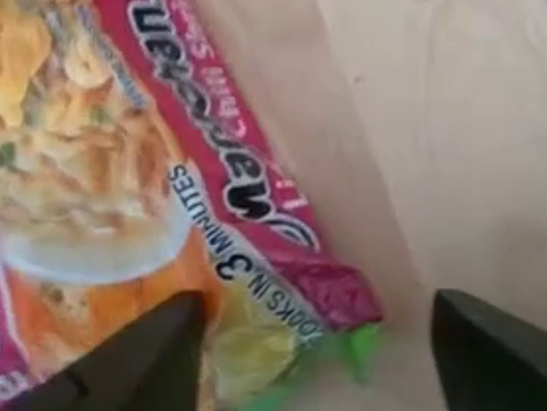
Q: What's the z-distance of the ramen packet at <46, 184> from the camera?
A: About 116mm from the camera.
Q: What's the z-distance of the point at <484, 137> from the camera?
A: About 112mm from the camera.
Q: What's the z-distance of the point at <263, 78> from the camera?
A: About 135mm from the camera.
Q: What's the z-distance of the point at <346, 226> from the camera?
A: About 126mm from the camera.
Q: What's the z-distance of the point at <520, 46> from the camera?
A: About 109mm from the camera.
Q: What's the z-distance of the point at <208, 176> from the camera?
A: About 112mm from the camera.
